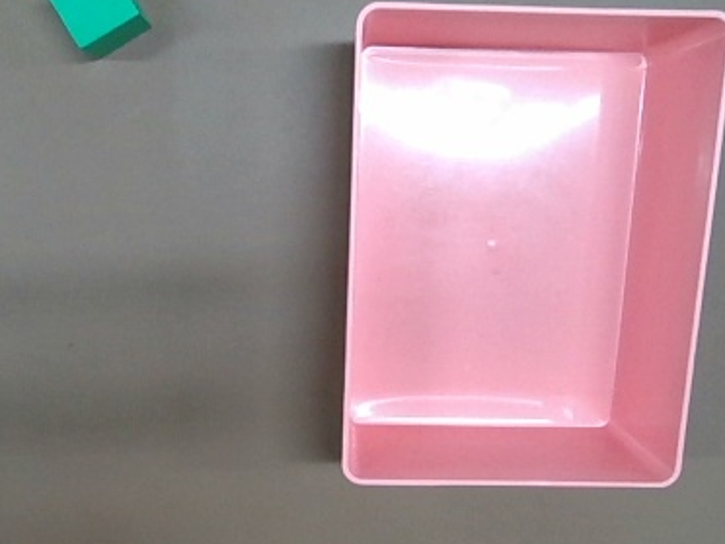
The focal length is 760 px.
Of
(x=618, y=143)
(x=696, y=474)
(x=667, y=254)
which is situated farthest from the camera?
(x=696, y=474)

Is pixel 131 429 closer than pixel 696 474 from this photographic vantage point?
Yes

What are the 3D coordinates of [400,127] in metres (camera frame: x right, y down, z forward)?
(0.028, -0.110, 0.594)

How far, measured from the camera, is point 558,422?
63.8 centimetres

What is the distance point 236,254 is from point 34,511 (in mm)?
284

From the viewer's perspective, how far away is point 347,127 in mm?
589

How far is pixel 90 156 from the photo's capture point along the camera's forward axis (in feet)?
1.89

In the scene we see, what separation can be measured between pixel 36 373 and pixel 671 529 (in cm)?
55.7

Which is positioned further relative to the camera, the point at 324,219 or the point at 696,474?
the point at 696,474

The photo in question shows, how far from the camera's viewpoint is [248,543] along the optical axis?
63.1 cm

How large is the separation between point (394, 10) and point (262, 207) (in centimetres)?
18.3

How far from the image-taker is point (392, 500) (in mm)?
636

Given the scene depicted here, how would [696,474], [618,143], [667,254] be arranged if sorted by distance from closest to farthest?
[667,254] → [618,143] → [696,474]

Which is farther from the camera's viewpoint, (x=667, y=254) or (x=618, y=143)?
(x=618, y=143)

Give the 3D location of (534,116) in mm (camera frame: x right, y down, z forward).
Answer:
(131, -119, 601)

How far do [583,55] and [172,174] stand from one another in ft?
1.07

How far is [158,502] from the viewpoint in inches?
24.37

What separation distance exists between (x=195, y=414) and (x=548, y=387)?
293 mm

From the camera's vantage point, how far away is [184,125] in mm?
578

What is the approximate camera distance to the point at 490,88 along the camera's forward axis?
0.59m

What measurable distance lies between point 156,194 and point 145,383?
154 mm

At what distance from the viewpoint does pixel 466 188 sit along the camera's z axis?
1.986 feet

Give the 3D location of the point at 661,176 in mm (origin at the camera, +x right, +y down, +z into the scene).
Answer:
(221, -70, 584)
